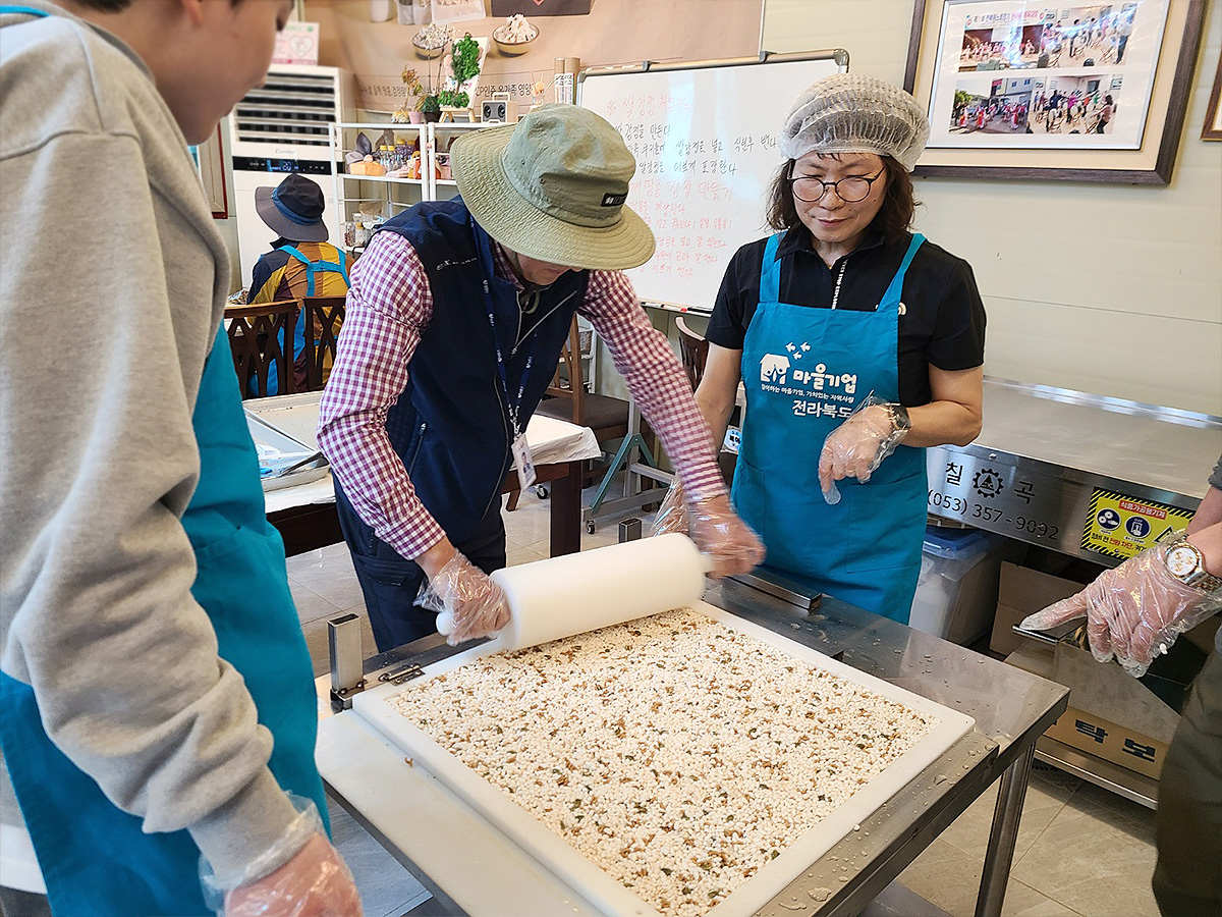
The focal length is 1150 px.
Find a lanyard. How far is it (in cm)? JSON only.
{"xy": [501, 362], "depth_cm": 190.4}
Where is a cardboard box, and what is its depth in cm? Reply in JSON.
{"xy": [1092, 722], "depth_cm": 272.5}
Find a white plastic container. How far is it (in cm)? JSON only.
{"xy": [959, 585], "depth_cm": 315.7}
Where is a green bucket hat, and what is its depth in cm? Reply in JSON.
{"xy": [555, 190], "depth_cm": 168.7}
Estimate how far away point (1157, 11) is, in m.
2.952
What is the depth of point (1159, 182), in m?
3.014
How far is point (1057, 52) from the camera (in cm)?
315.5
